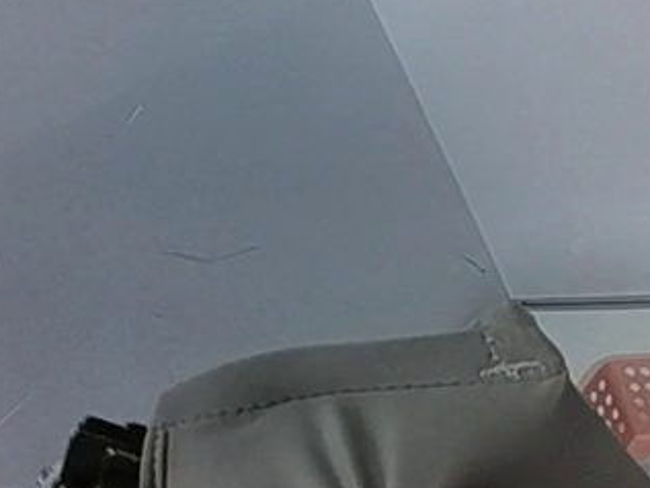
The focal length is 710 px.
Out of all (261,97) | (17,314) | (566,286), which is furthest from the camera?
(566,286)

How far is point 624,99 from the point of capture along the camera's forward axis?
716mm

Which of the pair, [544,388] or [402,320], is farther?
[402,320]

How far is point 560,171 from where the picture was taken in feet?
2.737

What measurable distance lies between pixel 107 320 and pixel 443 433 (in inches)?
26.76

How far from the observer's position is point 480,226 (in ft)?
3.284

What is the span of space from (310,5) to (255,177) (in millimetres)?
254

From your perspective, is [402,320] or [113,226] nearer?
[113,226]

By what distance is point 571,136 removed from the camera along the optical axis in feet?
2.622

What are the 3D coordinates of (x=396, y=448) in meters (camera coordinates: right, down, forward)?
(0.011, 0.031, 0.104)

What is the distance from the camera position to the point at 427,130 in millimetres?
989

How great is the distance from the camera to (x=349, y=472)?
0.338 ft

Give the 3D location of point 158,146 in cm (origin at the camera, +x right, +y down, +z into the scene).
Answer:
(-18.9, -10.9, 78.3)

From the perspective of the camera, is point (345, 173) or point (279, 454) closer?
point (279, 454)

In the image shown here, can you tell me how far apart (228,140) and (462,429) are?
2.463 feet

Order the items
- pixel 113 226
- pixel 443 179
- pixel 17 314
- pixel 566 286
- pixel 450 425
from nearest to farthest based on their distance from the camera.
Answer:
pixel 450 425 → pixel 17 314 → pixel 113 226 → pixel 566 286 → pixel 443 179

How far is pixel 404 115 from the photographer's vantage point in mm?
969

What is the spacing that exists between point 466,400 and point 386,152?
33.57 inches

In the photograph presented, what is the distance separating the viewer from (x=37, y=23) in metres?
0.714

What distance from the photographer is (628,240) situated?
80.1cm

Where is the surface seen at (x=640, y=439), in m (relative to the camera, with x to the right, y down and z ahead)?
(0.266, 0.169, 0.543)

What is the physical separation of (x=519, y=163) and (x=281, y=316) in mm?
362

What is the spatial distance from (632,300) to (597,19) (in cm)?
35.8
